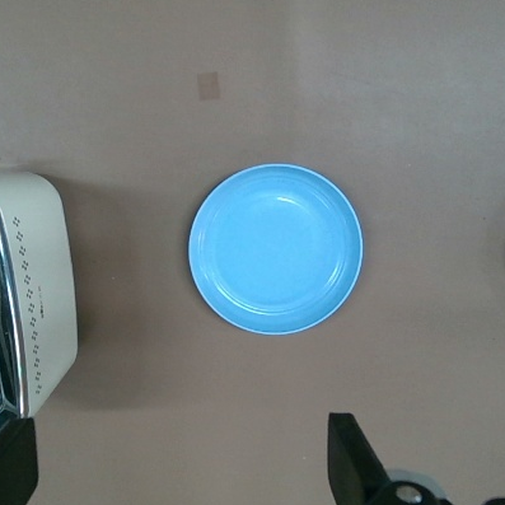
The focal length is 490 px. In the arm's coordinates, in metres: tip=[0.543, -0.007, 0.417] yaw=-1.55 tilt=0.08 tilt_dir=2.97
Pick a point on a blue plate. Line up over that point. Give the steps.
Blue plate: pixel (276, 248)
Spot straight below the gripper: (213, 235)
Offset right in the picture ≈ 0.075 m
Offset up in the picture ≈ -0.019 m
Picture right, in the arm's axes = (cos(yaw), sin(yaw)) = (cos(-1.55), sin(-1.55)) = (0.021, -1.000)
Picture up, in the arm's axes = (-sin(yaw), cos(yaw)) = (1.000, 0.021)
Move = offset right × picture right + offset up × picture up = 0.075 × (0.021, -1.000) + (-0.019) × (1.000, 0.021) = (-0.017, -0.075) m
Target = tip + move = (0.543, -0.007) + (-0.017, -0.075) = (0.526, -0.082) m
Distance to move = √((-0.017)² + (-0.075)²) = 0.077 m
Lined up to begin with (within 0.02 m)? 0.077 ≥ 0.02, so no
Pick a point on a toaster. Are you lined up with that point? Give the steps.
Toaster: pixel (41, 285)
Spot straight below the gripper: (213, 235)
Offset right in the picture ≈ -0.164 m
Offset up in the picture ≈ -0.029 m
Picture right, in the arm's axes = (cos(yaw), sin(yaw)) = (cos(-1.55), sin(-1.55)) = (0.021, -1.000)
Picture up, in the arm's axes = (-sin(yaw), cos(yaw)) = (1.000, 0.021)
Move = offset right × picture right + offset up × picture up = -0.164 × (0.021, -1.000) + (-0.029) × (1.000, 0.021) = (-0.032, 0.163) m
Target = tip + move = (0.543, -0.007) + (-0.032, 0.163) = (0.511, 0.156) m
Distance to move = √((-0.032)² + 0.163²) = 0.166 m
Lined up (within 0.02 m)? 0.166 ≥ 0.02, so no
